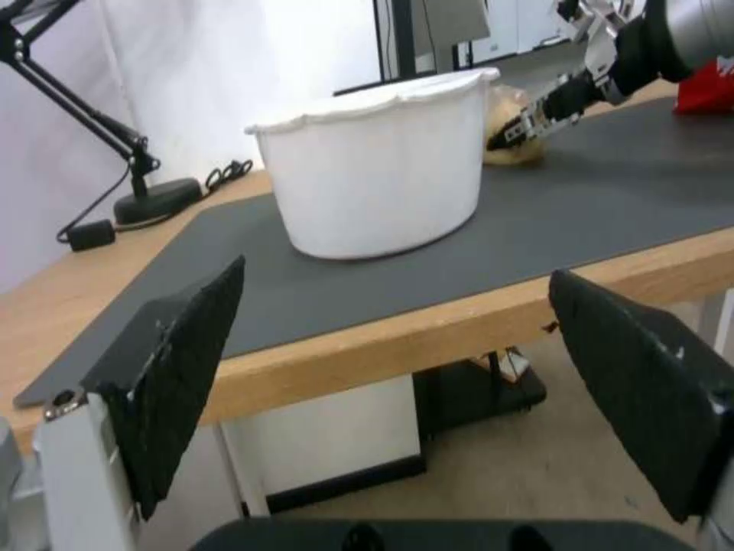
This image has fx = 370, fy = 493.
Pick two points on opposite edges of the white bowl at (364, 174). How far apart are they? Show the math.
Physical size ≈ 18.4 cm
Edges: (275, 194), (483, 148)
Apparent size = sqrt((483 - 275)^2 + (194 - 148)^2) = 213 px
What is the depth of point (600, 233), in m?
0.277
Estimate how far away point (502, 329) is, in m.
0.245
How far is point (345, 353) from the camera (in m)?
0.241
